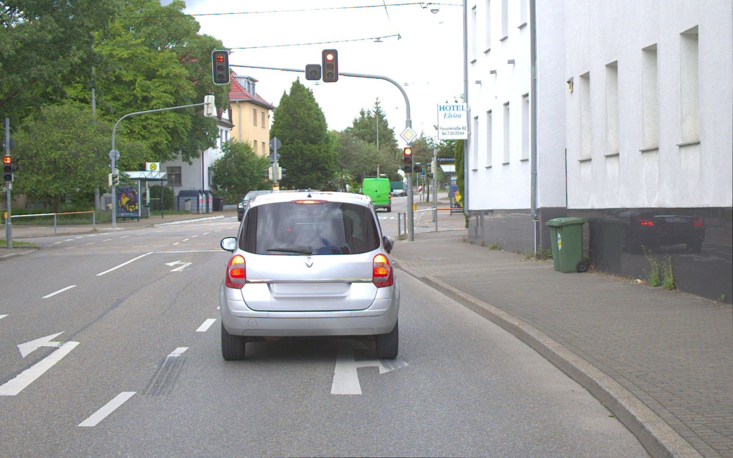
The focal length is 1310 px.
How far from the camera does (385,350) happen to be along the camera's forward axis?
11.9 metres

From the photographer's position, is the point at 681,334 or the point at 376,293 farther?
the point at 681,334

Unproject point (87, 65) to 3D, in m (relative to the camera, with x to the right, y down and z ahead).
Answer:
(-9.02, -5.16, 42.66)

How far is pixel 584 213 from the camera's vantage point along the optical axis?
2382 cm

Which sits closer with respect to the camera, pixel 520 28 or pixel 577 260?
pixel 577 260

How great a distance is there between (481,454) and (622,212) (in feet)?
44.7

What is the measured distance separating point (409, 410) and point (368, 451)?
4.86 feet

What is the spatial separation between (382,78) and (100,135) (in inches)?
1227

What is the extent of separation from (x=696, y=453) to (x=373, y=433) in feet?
7.22

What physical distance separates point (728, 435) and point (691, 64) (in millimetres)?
10272

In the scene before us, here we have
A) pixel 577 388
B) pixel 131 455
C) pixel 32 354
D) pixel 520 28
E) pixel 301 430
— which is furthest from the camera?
pixel 520 28

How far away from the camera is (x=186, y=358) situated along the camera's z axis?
41.1 ft

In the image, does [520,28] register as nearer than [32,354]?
No

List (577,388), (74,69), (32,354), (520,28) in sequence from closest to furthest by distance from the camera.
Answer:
1. (577,388)
2. (32,354)
3. (520,28)
4. (74,69)

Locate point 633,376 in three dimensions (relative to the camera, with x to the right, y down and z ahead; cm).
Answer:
(215, 120, 1040)

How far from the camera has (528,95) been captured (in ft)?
96.5

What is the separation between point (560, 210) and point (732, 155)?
1136 cm

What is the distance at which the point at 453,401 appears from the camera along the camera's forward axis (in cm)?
996

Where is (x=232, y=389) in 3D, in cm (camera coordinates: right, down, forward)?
(-106, 132, 1054)

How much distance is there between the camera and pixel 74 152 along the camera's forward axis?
68.3 metres

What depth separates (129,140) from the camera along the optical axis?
6922 cm

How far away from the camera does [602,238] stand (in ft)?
73.7

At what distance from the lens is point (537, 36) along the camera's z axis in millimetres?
28408
